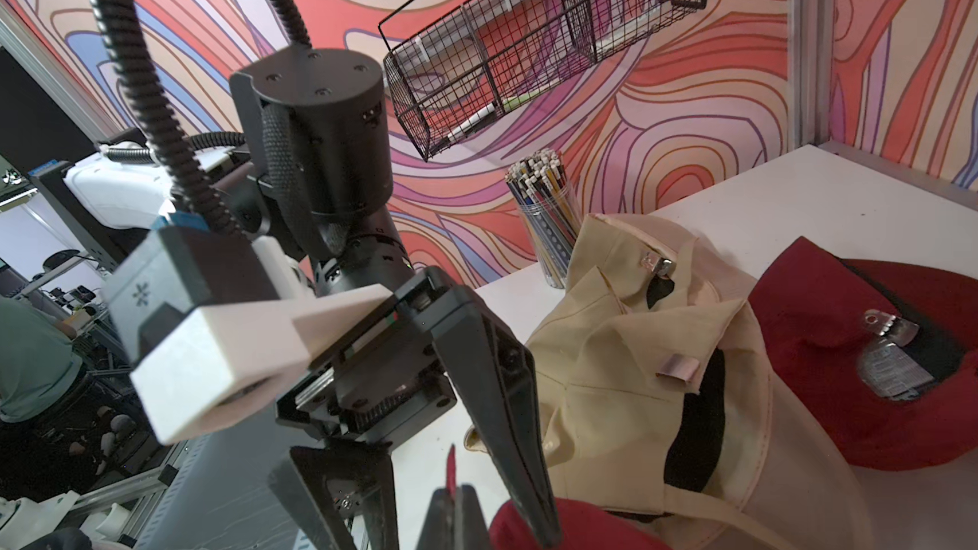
- The dark red cotton baseball cap @ <914, 425>: left or right of the hand? Return JSON.
- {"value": "right"}
- So how far away from us is the dark red cotton baseball cap @ <914, 425> in this picture (cm)? A rough figure will do. Return JSON.
- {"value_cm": 24}
